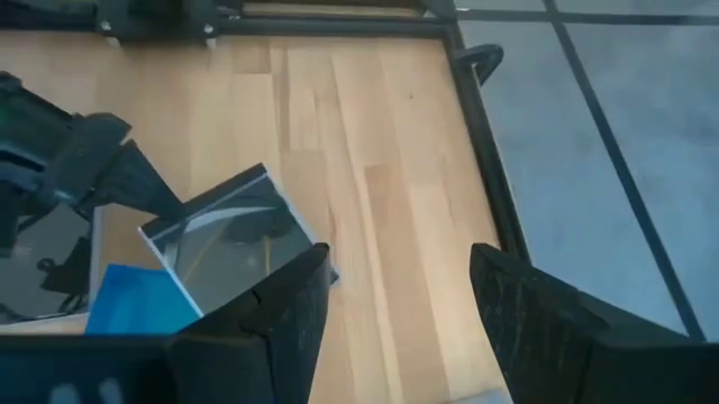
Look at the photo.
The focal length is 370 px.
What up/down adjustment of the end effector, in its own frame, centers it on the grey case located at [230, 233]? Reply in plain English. In the tool frame, the vertical correction needed to align with the grey case located at [230, 233] is 90 mm down.
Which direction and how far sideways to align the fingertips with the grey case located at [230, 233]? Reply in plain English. The left/right displacement of the grey case located at [230, 233] relative to the tool tip is 129 mm to the left.
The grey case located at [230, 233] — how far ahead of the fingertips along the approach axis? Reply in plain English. The remaining forward travel before the fingers are even with the grey case located at [230, 233] is 211 mm.
